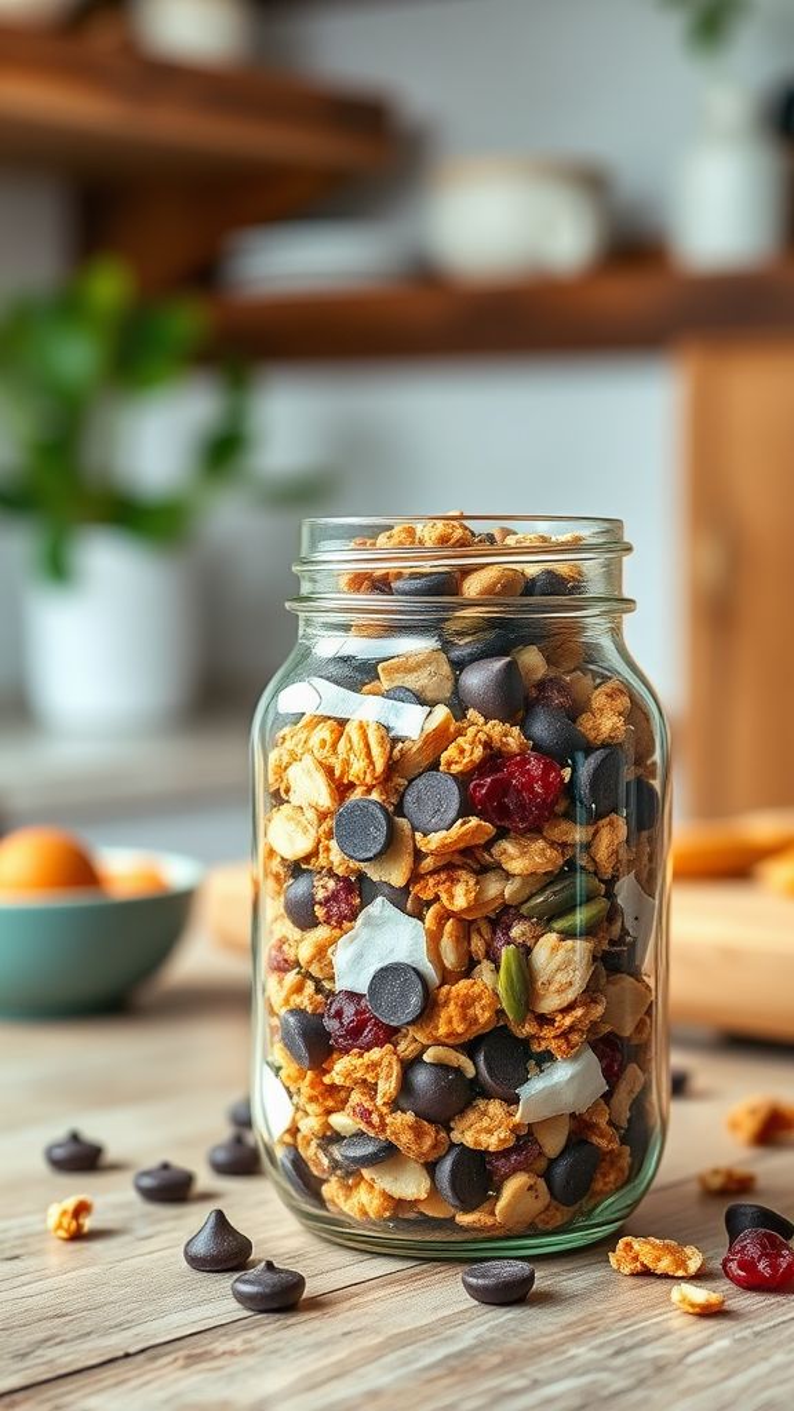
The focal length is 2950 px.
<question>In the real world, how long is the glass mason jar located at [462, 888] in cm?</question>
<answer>approximately 14.4 centimeters</answer>
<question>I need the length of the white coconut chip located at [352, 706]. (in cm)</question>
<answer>approximately 2.9 centimeters</answer>
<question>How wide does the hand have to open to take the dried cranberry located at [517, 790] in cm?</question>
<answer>approximately 1.4 centimeters</answer>
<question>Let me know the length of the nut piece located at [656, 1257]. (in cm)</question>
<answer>approximately 1.8 centimeters</answer>
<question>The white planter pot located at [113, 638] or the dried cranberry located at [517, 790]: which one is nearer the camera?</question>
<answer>the dried cranberry</answer>
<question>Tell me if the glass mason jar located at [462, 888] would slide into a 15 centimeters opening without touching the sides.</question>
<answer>yep</answer>
